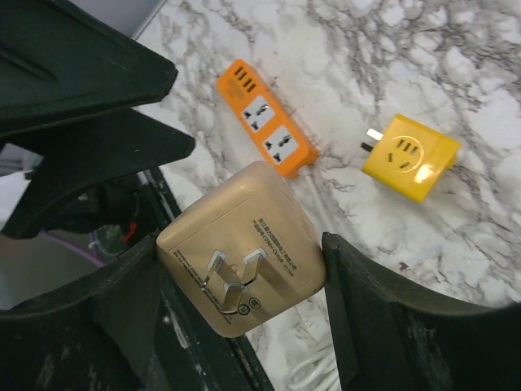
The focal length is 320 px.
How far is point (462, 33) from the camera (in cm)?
30.8
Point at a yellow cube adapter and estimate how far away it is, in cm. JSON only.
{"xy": [409, 156], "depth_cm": 27.1}
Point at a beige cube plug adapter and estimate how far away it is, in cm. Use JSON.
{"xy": [241, 252], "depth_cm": 12.6}
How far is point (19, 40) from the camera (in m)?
0.10
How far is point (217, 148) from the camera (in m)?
0.44
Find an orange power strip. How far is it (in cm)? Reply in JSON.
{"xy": [282, 144], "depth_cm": 36.0}
